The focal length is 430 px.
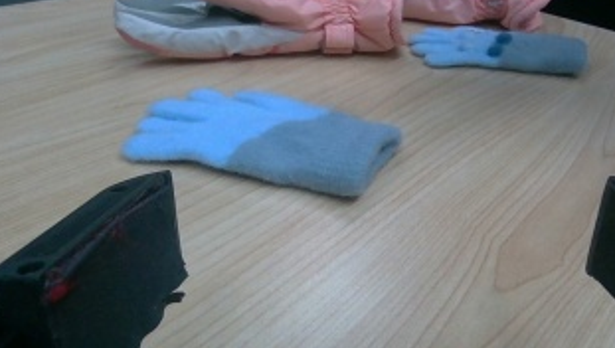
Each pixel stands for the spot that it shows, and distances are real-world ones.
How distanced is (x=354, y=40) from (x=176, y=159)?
167 mm

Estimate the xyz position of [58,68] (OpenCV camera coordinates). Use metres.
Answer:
(-0.169, -0.072, 0.307)

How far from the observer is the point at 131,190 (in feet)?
0.255

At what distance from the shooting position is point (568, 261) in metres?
0.164

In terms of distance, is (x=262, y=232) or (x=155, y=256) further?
(x=262, y=232)

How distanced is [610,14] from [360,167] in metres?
0.416

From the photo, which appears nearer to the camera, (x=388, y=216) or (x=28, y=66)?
(x=388, y=216)

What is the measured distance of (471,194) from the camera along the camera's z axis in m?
0.198

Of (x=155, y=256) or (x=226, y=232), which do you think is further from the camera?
(x=226, y=232)

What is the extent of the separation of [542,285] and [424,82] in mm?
176

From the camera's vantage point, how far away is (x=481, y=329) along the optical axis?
14.1cm

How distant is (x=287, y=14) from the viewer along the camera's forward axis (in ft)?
0.983

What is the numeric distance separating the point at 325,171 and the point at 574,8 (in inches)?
17.01

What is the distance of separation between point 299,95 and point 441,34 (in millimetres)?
152

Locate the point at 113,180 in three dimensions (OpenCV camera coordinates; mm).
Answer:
(-90, 3, 208)

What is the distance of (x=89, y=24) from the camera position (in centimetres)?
37.8

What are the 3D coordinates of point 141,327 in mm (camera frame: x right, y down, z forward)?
(-28, 26, 75)

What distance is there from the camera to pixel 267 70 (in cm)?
30.7

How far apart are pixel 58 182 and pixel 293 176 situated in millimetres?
108

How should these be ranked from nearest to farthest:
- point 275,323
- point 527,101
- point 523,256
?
point 275,323, point 523,256, point 527,101

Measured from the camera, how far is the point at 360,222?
0.184m

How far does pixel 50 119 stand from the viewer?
253 mm

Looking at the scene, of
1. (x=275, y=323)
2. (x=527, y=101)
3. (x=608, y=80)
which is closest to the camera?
(x=275, y=323)
